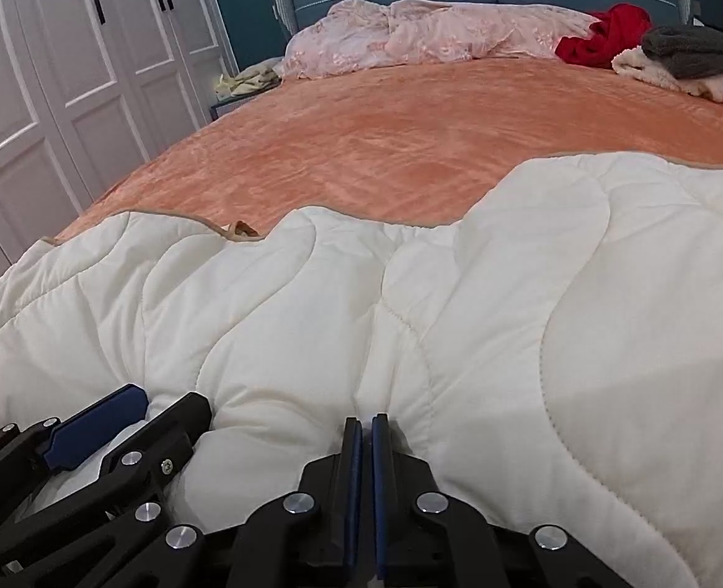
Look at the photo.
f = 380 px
The distance between the camera and pixel (222, 160) comes out to 51.8 centimetres.
Comparing pixel (436, 506) with pixel (397, 185), the object at greater depth is pixel (397, 185).
The distance between the camera and pixel (446, 395) comes out to 10.9 centimetres.
In this image, the depth of pixel (374, 164) is roughly 35.3 centimetres.
The 3D distance between pixel (446, 395) and pixel (222, 160) comes to 52.3 centimetres.
